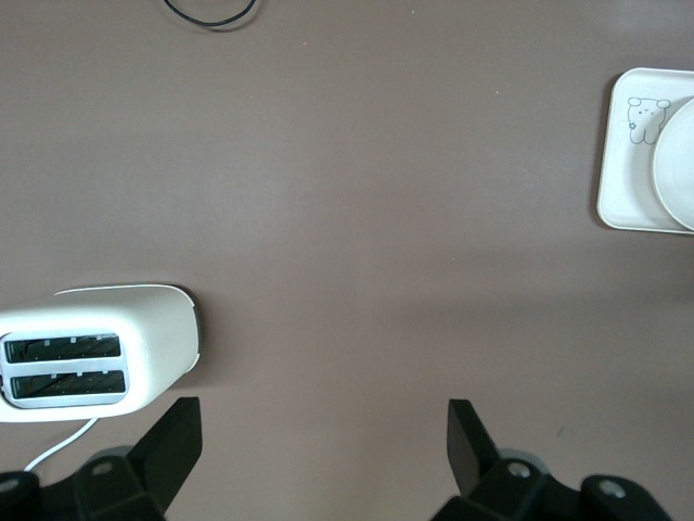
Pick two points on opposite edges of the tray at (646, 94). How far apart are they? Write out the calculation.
Real size ~ 22.6 cm
Edges: (645, 68), (645, 230)
Size in the image = 230 - 68 = 162 px
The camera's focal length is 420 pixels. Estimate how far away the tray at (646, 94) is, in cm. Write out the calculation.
Distance = focal length * real size / size in the image = 420 * 22.6 / 162 = 58.6 cm
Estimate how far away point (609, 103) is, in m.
0.592
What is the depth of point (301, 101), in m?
0.588
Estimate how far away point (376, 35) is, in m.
0.580
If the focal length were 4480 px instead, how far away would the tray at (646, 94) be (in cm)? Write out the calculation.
Distance = focal length * real size / size in the image = 4480 * 22.6 / 162 = 625.0 cm
